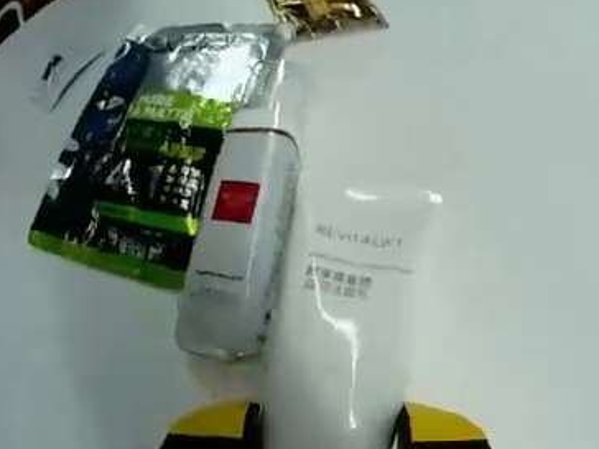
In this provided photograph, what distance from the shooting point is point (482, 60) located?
169mm

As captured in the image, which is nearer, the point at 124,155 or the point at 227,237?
the point at 227,237

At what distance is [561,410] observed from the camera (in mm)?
104

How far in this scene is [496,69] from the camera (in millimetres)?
166

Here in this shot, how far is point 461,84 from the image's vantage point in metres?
0.163

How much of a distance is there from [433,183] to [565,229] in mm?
71

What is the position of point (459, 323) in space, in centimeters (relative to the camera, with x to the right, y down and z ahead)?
(6.3, 3.9, 12.4)

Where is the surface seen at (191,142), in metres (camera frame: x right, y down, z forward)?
(-0.052, -0.040, 0.159)

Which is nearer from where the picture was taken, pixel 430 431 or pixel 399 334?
pixel 430 431

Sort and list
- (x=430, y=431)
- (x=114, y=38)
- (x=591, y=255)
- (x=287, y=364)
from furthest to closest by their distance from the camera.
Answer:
(x=114, y=38) > (x=591, y=255) > (x=287, y=364) > (x=430, y=431)

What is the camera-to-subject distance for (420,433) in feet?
0.258

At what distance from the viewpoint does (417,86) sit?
6.46 inches

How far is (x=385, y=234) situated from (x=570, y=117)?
0.149 metres

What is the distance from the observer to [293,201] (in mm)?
128

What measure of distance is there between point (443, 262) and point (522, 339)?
0.049 metres

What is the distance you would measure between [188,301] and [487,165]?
0.142 m

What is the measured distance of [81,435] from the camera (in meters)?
0.120

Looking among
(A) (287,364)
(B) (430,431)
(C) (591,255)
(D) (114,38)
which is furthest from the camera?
(D) (114,38)

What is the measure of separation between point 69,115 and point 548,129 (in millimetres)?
289

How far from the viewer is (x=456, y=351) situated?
120mm

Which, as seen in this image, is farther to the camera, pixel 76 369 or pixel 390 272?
pixel 76 369

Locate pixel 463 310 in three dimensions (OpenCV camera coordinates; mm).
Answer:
(65, 34, 125)

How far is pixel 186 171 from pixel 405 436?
0.137 m
